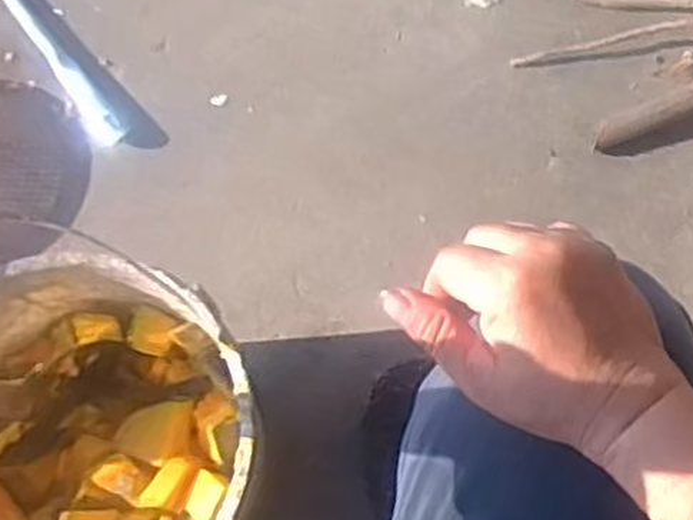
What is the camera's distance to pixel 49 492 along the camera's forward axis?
748 millimetres

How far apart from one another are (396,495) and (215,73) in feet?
1.955

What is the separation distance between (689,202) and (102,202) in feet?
1.888

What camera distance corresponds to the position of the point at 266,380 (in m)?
0.838

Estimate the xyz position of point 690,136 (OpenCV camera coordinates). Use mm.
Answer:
(342, -123, 824)

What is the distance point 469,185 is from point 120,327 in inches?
13.27

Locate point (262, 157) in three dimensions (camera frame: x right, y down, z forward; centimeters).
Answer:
(-7.5, -10.2, 91.9)

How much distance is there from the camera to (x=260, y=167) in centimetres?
91.7

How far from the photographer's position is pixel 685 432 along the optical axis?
1.073 ft

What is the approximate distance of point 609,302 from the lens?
0.356m

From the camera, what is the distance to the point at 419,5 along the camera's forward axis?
93.0cm

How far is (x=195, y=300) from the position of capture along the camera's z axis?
2.195 feet

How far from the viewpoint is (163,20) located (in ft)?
3.202

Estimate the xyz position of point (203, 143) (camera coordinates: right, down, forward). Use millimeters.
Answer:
(-132, -116, 931)

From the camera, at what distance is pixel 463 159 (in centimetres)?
86.9
